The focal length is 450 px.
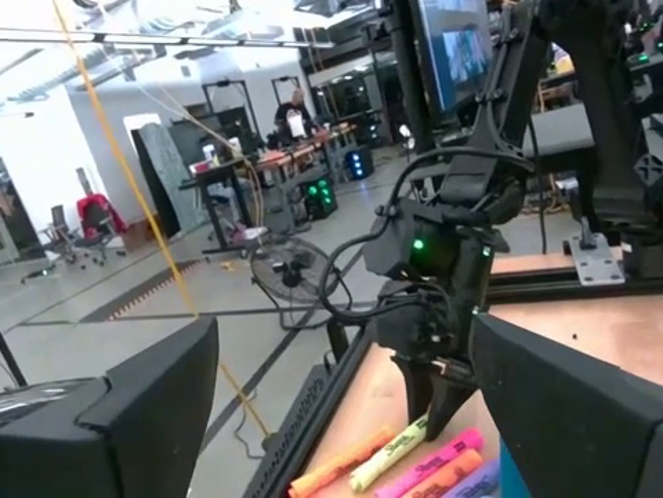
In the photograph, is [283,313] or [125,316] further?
[125,316]

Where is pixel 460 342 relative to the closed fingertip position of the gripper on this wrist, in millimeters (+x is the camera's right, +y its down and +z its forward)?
(117, 66, 312)

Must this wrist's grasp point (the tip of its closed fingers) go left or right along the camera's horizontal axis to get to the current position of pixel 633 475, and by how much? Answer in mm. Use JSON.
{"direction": "right", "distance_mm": 39}

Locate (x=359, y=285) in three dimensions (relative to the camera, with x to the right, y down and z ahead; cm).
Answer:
(18.2, 24.4, 300.0)

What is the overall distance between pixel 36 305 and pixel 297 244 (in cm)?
354.0

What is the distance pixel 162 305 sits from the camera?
12.079ft

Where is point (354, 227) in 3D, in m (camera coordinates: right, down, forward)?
(0.196, -0.191, 4.044)

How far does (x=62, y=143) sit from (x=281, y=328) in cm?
411.7

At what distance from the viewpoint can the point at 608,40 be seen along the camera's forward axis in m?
0.50

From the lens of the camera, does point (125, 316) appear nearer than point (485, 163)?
No

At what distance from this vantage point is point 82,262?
542.3 centimetres

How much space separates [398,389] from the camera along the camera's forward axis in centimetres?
54.4

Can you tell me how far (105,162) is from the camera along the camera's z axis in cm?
531.2

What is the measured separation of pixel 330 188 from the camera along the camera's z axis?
482.5 cm

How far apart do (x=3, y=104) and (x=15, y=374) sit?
12.603ft

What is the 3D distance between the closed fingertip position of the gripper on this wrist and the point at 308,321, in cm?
267.3

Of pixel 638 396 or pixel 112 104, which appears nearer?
pixel 638 396

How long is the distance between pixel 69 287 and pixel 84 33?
2.74 metres

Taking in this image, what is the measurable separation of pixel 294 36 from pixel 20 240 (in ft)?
13.29

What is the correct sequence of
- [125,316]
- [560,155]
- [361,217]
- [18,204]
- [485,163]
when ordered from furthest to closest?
[18,204]
[361,217]
[125,316]
[560,155]
[485,163]

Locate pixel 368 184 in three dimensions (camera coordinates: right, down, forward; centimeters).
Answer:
(42.2, -75.8, 535.4)

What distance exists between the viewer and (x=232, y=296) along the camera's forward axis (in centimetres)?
347.6

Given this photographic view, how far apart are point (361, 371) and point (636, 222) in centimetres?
40.3

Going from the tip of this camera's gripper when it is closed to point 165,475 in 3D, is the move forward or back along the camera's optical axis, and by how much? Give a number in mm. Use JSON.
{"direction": "back", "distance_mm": 36}

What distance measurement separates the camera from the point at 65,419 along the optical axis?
58 mm

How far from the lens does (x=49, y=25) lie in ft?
14.19

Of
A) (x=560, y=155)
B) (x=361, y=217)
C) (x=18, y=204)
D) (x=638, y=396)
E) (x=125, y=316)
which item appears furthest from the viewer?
(x=18, y=204)
